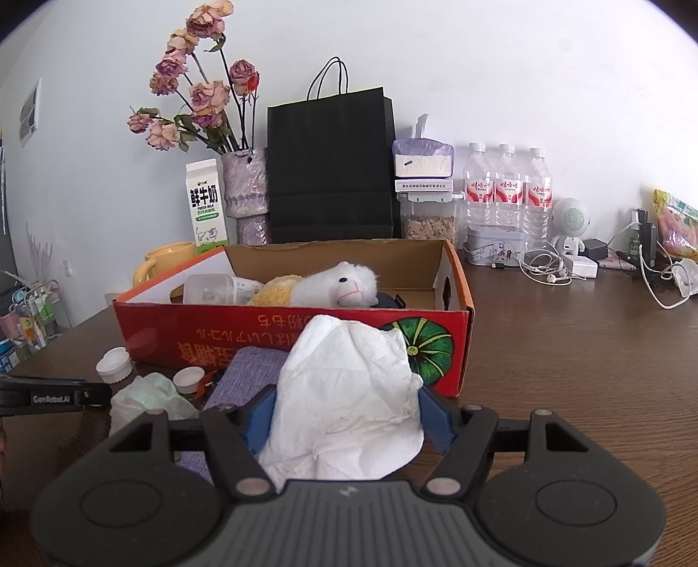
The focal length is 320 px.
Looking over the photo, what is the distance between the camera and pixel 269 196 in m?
0.625

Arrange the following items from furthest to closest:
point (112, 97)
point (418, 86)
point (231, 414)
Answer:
point (112, 97), point (418, 86), point (231, 414)

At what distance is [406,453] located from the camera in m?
0.119

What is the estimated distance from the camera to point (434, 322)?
0.200 m

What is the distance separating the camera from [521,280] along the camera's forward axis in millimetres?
450

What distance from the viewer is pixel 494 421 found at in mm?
84

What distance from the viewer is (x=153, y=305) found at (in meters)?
0.244

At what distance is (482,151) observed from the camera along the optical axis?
0.535 m

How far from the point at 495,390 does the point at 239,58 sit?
88.7 centimetres

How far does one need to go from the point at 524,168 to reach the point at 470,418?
2.039ft

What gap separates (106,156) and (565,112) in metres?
1.397

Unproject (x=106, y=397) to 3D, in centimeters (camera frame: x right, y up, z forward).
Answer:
(-18.4, -6.3, 18.9)

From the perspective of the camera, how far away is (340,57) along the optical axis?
0.549 meters

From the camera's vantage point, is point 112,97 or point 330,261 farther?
point 112,97

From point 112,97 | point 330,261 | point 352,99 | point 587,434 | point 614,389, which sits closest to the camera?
point 587,434

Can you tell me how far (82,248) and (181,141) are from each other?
0.979 m

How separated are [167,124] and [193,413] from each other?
2.079 ft

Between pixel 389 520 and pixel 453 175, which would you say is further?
pixel 453 175

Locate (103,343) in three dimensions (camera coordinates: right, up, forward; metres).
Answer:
(-0.328, -0.039, 0.340)

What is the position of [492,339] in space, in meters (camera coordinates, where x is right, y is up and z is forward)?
(0.141, -0.025, 0.298)

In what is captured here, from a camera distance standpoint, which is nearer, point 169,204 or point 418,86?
point 418,86

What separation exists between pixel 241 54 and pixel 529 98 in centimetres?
68.7

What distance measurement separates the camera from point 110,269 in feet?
3.394
